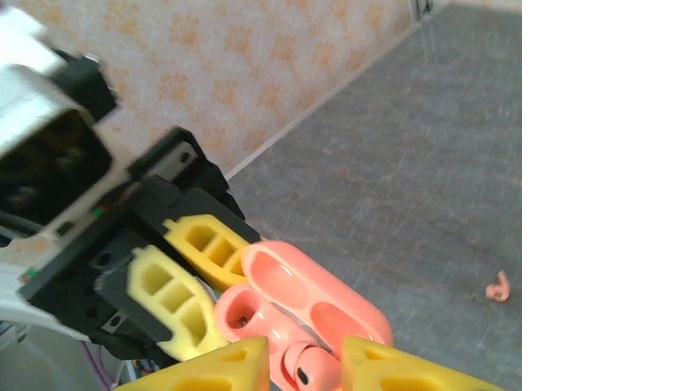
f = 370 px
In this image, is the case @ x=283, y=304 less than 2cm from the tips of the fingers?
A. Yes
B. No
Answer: B
